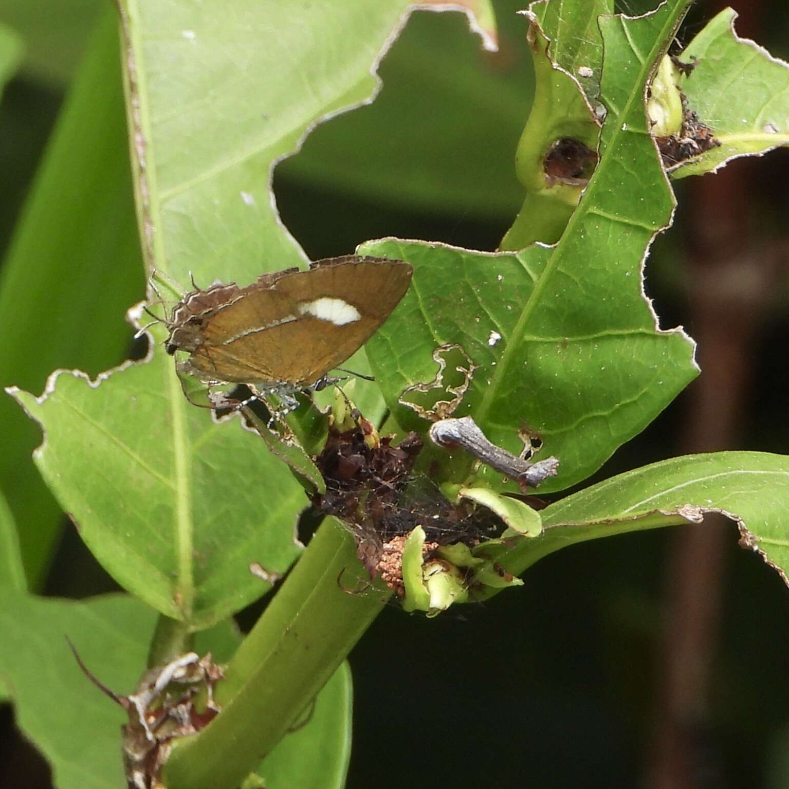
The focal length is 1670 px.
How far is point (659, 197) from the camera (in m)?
0.112
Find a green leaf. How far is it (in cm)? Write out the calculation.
Location: (165, 489)
Endpoints: (49, 382), (268, 586)
Size in the image = √((268 - 49)² + (586 - 382)²) = 299 px
True size ≈ 2.5 cm
Depth = focal length · true size / size in the image = 1670 · 2.5 / 299 = 14.0 cm
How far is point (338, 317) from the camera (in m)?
0.117
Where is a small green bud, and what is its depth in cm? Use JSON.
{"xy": [665, 101], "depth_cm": 11.5}
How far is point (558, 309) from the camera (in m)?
0.116
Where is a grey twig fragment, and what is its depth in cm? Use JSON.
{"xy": [491, 452], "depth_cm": 11.3}
